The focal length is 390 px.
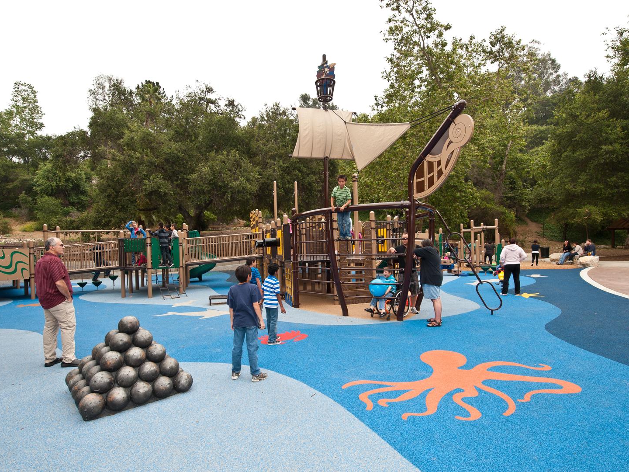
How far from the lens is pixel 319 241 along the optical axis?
10971 mm

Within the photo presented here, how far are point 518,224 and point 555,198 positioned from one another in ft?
24.0

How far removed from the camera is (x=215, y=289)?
600 inches

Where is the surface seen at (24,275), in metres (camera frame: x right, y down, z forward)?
(-9.91, 1.35, 12.73)

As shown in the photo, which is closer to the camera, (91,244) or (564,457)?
(564,457)

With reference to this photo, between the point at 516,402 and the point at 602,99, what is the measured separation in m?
28.7

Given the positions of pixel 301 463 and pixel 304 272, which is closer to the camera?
pixel 301 463

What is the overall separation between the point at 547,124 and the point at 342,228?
48.1m

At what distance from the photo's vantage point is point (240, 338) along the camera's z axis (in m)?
5.08

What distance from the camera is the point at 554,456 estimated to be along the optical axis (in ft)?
11.0

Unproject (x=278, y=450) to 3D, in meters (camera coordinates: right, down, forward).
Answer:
(-0.31, 1.83, 3.36)

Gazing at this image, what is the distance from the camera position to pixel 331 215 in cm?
911

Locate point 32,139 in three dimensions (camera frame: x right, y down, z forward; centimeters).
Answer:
(-3262, -1121, 4315)

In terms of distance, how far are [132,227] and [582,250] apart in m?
24.1

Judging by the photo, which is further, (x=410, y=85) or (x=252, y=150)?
(x=252, y=150)

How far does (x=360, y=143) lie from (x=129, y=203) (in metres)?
19.2

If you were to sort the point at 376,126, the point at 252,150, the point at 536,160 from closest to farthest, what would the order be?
the point at 376,126
the point at 252,150
the point at 536,160

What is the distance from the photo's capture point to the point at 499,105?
24478mm

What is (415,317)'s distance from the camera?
360 inches

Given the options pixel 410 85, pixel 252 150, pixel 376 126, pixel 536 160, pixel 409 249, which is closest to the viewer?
pixel 409 249

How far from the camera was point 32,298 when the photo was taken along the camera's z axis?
1285 cm

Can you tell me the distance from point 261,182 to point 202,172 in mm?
4004

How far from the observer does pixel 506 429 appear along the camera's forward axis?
3794 millimetres
